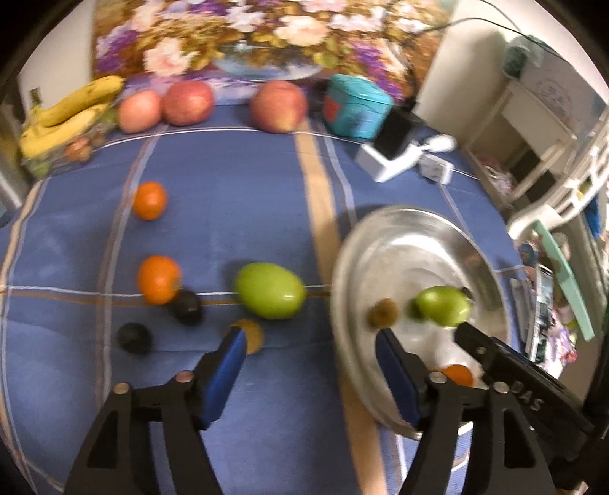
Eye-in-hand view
Sweeping the green fruit seen at x=267, y=289 away from the small dark fruit seen at x=134, y=336 means moving it which way in the image, right or left? Return JSON.
Answer: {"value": "right"}
Claim one: the small dark fruit seen at x=134, y=336 sits left of the green fruit seen at x=267, y=289. Claim two: the small dark fruit seen at x=134, y=336 sits right of the green fruit seen at x=267, y=289. Which claim is false, the second claim or the first claim? Return JSON.
Answer: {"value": "the second claim"}
